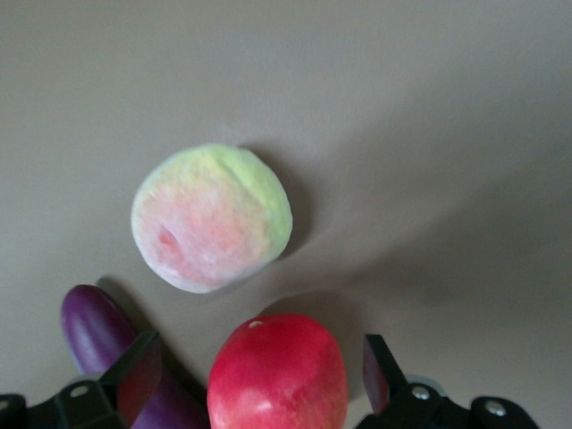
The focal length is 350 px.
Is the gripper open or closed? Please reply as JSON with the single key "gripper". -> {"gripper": "open"}
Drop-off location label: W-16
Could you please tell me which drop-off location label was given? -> The drop-off location label given is W-16.
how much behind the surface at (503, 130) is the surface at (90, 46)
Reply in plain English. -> Depth difference is 3.4 centimeters.
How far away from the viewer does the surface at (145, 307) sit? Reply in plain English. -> Estimated at 23.7 centimeters.
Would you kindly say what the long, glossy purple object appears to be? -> An eggplant
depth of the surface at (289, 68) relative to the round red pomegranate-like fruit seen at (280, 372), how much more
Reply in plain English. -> The surface at (289, 68) is 4.4 centimeters farther back.
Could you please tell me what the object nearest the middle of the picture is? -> A peach, possibly artificial
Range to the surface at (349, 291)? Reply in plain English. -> Approximately 20.9 centimeters.
